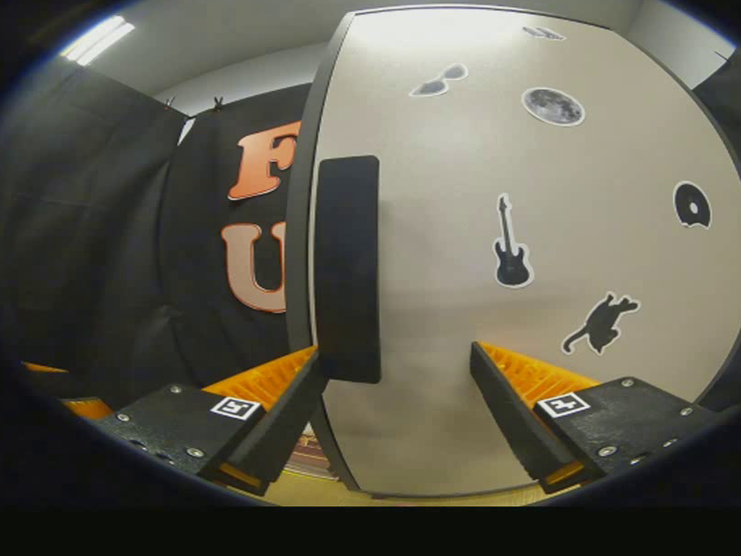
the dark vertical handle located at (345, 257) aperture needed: 32 millimeters
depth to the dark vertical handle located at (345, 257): 136 millimeters
